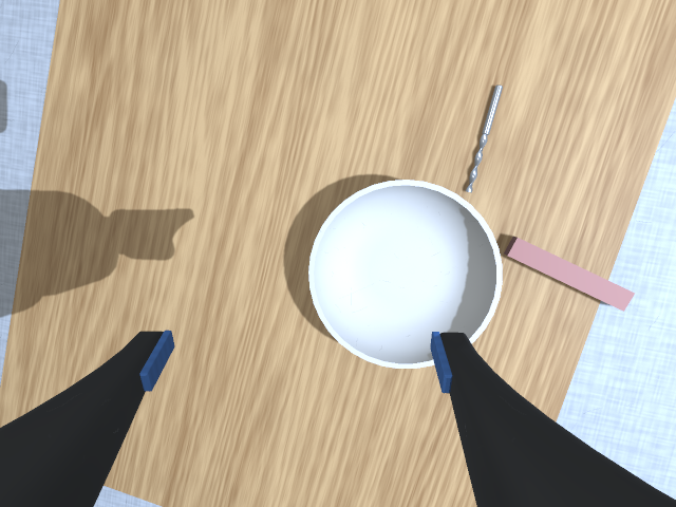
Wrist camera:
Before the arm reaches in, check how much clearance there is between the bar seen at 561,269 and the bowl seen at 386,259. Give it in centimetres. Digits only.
1.2
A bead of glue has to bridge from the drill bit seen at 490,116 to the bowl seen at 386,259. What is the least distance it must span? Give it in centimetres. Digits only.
1.7
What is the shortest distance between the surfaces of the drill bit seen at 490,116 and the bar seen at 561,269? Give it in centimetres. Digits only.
3.4
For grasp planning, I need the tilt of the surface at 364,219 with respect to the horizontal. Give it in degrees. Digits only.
37
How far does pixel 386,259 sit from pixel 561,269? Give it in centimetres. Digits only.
9.7
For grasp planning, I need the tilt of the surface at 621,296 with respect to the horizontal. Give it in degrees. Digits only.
0
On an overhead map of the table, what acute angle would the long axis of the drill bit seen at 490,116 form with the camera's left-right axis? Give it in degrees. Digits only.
76
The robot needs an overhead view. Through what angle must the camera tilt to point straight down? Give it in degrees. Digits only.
11
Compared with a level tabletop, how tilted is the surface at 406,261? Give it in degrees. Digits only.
0
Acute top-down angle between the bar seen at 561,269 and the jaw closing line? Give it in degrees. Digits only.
25
